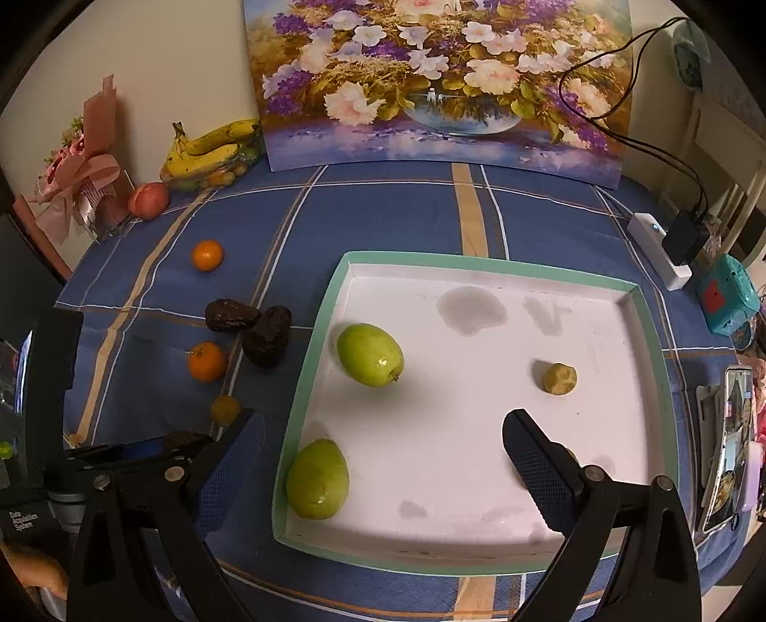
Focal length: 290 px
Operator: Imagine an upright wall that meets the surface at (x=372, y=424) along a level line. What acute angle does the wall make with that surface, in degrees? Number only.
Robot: 90
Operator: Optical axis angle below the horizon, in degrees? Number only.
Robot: 55
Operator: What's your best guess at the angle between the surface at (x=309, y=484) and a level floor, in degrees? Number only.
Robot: 6
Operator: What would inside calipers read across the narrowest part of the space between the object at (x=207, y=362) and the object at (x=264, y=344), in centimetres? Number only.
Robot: 2.5
